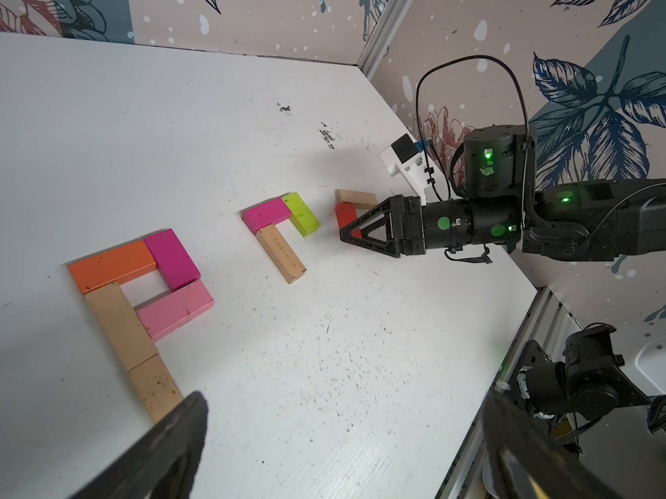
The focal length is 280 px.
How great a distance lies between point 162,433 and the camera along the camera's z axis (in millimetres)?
77

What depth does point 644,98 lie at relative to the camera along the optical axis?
1.411ft

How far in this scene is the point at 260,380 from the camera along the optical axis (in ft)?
0.954

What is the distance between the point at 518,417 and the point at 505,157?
27.2cm

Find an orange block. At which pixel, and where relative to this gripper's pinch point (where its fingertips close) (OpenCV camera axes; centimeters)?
(113, 265), offset (-20.7, -3.5, 17.3)

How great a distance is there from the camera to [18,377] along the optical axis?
0.221 meters

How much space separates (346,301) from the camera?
38.2 cm

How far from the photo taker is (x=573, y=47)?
0.473m

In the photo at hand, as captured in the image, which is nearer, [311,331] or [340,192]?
[311,331]

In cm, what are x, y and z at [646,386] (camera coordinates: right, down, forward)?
(35.7, 14.6, 30.9)

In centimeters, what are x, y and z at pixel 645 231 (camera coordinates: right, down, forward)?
(28.3, -1.5, 24.2)

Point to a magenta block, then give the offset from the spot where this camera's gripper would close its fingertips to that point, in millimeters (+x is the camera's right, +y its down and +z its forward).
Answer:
(171, 259), offset (-169, -40, 198)

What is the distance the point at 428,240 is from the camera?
343 mm

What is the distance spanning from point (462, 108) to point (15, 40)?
0.764 metres

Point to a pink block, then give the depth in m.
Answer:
[176, 308], 0.275 m

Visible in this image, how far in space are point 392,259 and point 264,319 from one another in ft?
0.761

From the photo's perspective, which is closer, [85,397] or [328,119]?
[85,397]

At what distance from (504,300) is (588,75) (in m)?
0.404

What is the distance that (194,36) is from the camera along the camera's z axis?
50.9 centimetres

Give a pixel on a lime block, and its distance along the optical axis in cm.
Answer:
[301,213], 40.1 cm

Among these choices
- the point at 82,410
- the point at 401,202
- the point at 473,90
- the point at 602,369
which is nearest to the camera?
the point at 82,410
